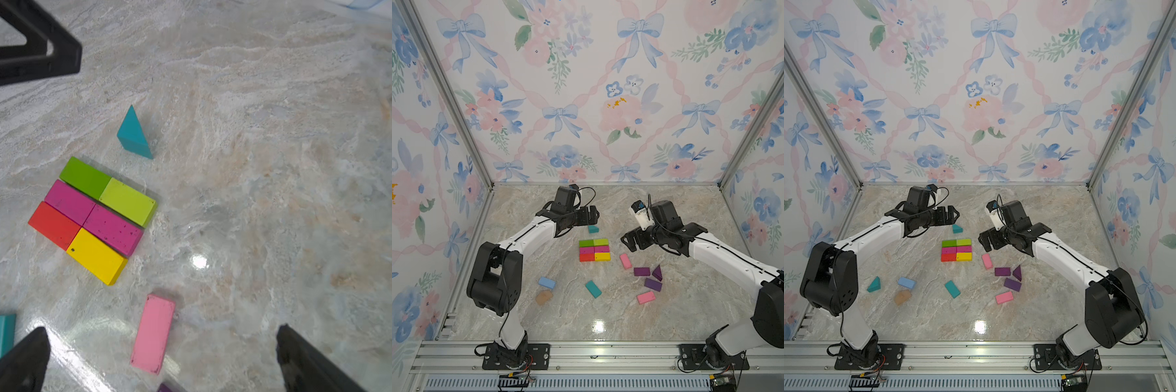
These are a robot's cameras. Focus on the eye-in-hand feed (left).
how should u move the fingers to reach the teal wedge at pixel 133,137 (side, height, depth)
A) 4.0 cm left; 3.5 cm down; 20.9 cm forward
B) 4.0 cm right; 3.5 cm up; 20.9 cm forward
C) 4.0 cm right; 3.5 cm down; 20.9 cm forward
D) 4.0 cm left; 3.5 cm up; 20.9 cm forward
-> D
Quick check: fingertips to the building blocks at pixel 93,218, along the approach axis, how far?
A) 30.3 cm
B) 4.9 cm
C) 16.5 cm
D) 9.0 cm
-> C
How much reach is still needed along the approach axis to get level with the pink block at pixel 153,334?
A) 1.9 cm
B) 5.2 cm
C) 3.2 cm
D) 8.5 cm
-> D
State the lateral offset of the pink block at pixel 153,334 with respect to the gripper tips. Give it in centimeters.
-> 1.4 cm left.
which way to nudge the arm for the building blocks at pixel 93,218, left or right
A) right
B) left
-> B
